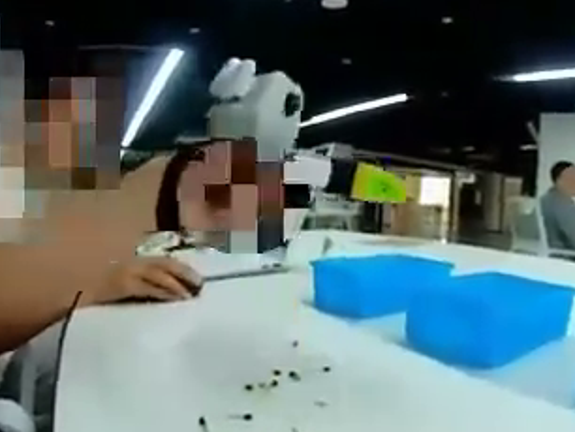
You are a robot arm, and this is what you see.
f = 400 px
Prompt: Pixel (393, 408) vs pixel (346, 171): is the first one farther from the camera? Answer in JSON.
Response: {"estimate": false}

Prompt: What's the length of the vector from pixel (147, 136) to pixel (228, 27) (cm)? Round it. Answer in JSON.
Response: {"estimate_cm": 275}

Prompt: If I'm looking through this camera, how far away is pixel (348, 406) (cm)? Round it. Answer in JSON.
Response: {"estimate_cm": 24}

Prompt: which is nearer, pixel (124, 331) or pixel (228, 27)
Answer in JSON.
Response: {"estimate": "pixel (124, 331)"}

